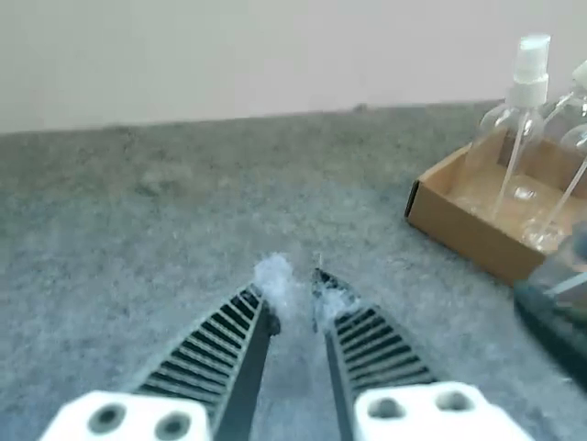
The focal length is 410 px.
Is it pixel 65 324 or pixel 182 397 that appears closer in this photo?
pixel 182 397

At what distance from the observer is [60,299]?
259mm

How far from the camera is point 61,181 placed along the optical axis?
0.35 m

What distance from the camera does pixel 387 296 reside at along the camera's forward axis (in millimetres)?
276

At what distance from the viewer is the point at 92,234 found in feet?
0.99

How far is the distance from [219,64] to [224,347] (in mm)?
363

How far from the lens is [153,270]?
0.28 m

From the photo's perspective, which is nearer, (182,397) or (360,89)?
(182,397)

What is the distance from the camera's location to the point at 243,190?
1.158 feet

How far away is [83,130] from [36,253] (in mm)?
168

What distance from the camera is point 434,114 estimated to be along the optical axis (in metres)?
0.48

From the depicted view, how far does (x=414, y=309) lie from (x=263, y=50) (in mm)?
286

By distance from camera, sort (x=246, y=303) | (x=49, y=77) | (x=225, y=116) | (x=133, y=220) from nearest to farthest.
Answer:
1. (x=246, y=303)
2. (x=133, y=220)
3. (x=49, y=77)
4. (x=225, y=116)

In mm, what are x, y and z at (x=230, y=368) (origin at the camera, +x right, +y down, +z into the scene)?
(-14, 34, 94)

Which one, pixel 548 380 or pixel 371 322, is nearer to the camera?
pixel 371 322

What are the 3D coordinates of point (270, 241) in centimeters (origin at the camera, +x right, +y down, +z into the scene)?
(-1.7, 1.6, 30.8)

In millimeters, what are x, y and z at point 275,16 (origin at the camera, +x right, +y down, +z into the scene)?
(-17, -192, 393)

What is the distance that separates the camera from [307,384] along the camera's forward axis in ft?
0.74

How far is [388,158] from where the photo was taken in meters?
0.40

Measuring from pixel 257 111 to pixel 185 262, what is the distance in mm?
222

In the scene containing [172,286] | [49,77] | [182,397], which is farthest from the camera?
[49,77]

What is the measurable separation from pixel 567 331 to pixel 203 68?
1.229 feet

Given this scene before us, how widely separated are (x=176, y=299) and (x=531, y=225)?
280mm
